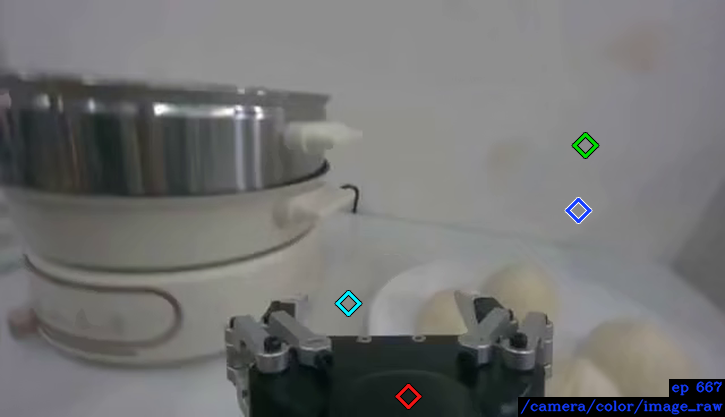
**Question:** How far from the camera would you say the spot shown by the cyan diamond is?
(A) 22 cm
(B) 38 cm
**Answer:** (B)

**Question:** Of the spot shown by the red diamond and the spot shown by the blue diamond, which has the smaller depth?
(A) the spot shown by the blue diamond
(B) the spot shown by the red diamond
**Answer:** (B)

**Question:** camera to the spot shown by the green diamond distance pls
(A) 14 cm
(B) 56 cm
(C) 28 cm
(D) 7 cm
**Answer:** (B)

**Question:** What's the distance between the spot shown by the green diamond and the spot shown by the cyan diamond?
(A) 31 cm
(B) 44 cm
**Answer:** (B)

